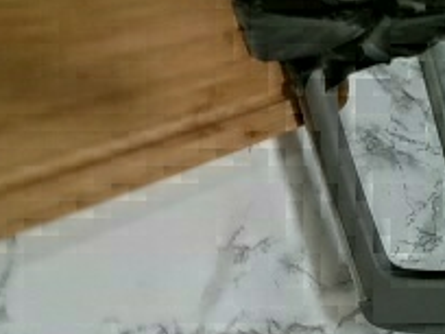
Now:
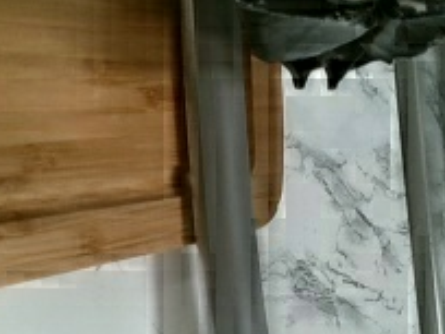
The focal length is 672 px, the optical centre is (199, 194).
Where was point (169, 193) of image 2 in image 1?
[282, 98]
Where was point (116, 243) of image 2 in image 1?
[261, 130]
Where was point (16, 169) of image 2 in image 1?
[205, 98]
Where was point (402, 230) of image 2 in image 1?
hidden
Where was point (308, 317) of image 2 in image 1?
[380, 165]
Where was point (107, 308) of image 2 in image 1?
[259, 172]
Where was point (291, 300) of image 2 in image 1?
[366, 155]
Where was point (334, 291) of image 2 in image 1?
[395, 147]
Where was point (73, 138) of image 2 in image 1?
[228, 76]
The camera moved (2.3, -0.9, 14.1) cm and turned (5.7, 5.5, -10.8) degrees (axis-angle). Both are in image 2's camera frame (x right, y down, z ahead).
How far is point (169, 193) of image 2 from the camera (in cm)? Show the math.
In image 1: (282, 98)
Lens distortion: small
Corrected for the turn = (282, 98) rotated by (-5.7, -5.5, 10.8) degrees = (227, 177)
Disparity in x = 227 - 169 = 58 px
Pixels from centre = 227 - 199 = 28 px
Depth = (focal length * move right - pixels from centre * move ahead) / disparity = (672 * 2.3 - 28 * 14.1) / 58 = (1545.6 - 394.8) / 58 = 1150.8 / 58 = 19.8 cm
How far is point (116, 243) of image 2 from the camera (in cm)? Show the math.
In image 1: (261, 130)
Lens distortion: small
Corrected for the turn = (261, 130) rotated by (-5.7, -5.5, 10.8) degrees = (201, 203)
Disparity in x = 201 - 116 = 85 px
Pixels from centre = 201 - 199 = 2 px
Depth = (focal length * move right - pixels from centre * move ahead) / disparity = (672 * 2.3 - 2 * 14.1) / 85 = (1545.6 - 28.2) / 85 = 1517.4 / 85 = 17.9 cm
